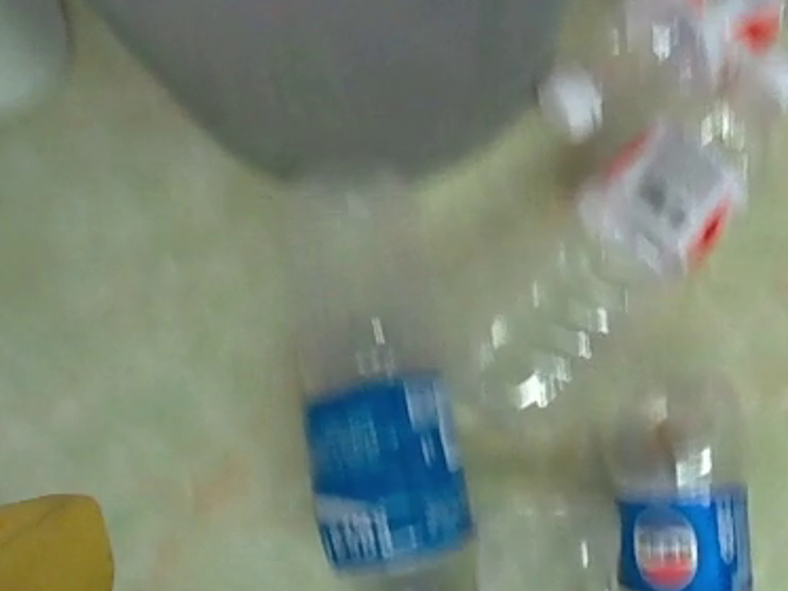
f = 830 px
> Not the length, the width: how wide is the blue label at pixel 389,484? Tell me briefly.
That'd be about 5.9 cm.
> At what distance from the camera does the blue label at pixel 389,484 appear? Tell me briefly.
I'd say 32.5 cm.
